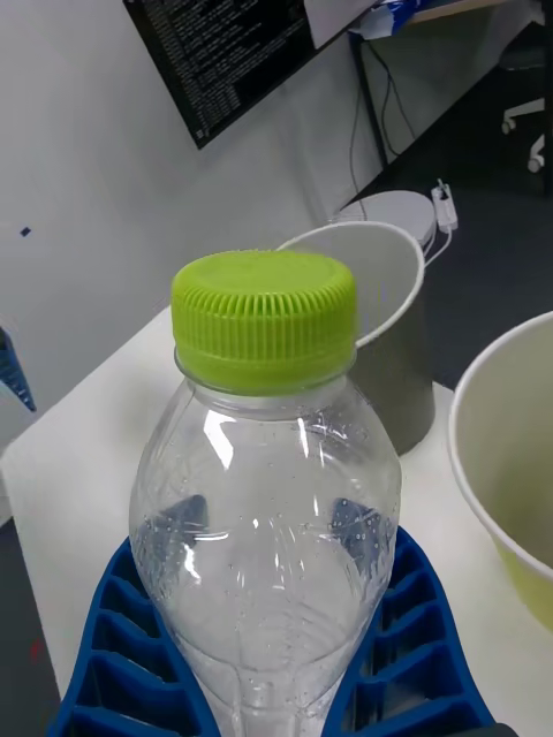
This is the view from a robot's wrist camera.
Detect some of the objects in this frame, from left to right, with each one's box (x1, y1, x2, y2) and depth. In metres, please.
1. black monitor: [123, 0, 317, 149], 1.436 m
2. gray paper cup: [280, 222, 434, 454], 0.431 m
3. white round device: [334, 190, 437, 249], 2.119 m
4. white power adapter: [431, 180, 459, 233], 2.010 m
5. yellow paper cup: [448, 313, 553, 630], 0.368 m
6. office chair: [499, 18, 546, 173], 1.807 m

